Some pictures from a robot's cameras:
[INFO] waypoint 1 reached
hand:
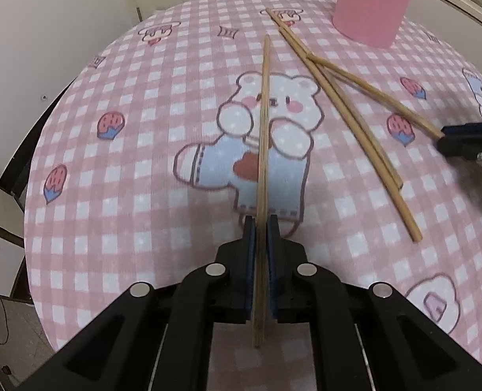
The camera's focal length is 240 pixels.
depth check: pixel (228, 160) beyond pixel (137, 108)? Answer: no
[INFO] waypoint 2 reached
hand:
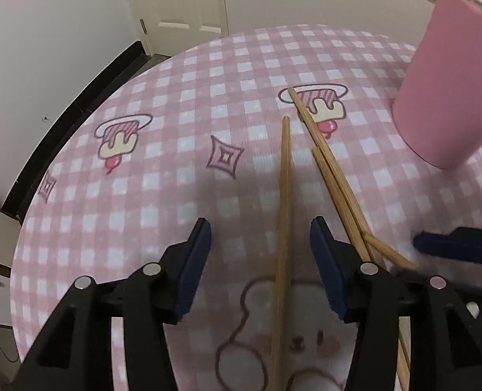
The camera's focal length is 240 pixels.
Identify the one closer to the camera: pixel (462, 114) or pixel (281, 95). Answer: pixel (462, 114)
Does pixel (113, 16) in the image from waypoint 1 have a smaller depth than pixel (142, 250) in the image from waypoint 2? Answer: no
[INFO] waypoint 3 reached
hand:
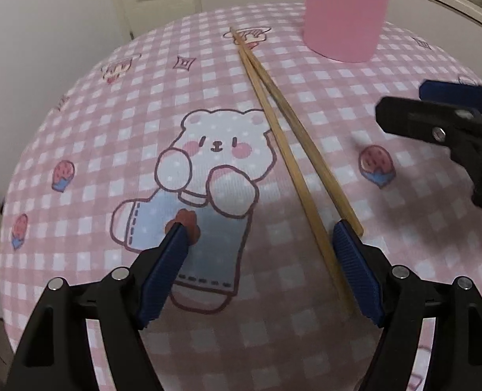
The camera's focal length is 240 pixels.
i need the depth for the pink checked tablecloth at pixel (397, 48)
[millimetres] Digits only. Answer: 200
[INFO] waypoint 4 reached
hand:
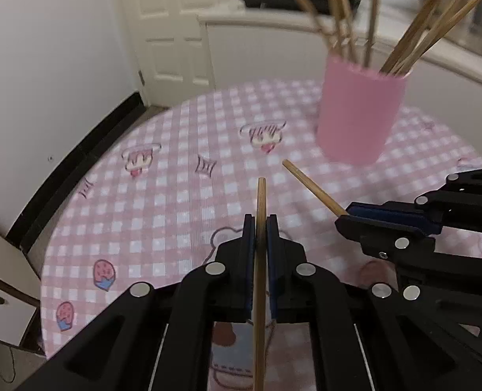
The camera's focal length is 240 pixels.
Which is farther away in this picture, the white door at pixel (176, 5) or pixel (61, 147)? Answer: pixel (61, 147)
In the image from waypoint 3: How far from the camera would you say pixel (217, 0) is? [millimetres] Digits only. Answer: 422
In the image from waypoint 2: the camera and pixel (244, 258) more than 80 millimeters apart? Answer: yes
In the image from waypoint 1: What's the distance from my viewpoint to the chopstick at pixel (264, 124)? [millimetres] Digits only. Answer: 160
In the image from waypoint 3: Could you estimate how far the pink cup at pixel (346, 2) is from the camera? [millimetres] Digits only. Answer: 137
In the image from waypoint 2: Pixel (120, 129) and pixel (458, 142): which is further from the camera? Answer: pixel (120, 129)
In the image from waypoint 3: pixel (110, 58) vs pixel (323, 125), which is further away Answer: pixel (110, 58)
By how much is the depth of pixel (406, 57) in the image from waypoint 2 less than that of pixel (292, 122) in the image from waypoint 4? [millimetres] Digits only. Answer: 104
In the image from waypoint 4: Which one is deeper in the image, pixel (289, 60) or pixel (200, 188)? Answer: pixel (289, 60)
